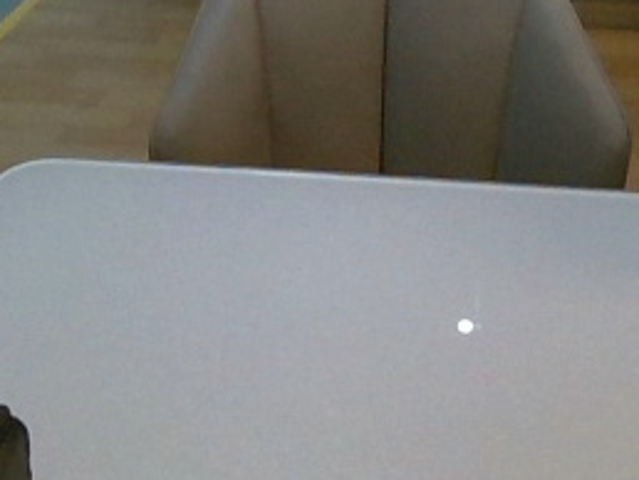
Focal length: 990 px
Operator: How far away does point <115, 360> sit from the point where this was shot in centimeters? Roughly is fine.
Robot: 65 centimetres
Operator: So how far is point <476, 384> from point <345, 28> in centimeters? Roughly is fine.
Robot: 43 centimetres
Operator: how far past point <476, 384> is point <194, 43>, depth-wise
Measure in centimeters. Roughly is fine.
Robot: 29 centimetres
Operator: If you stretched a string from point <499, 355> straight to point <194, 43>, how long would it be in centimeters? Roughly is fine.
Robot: 44 centimetres
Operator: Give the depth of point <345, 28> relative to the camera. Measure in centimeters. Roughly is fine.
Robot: 94 centimetres
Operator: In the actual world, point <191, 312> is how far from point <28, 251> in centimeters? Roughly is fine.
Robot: 15 centimetres
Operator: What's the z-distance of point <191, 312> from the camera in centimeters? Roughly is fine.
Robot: 70 centimetres
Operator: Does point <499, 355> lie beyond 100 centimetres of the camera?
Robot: no
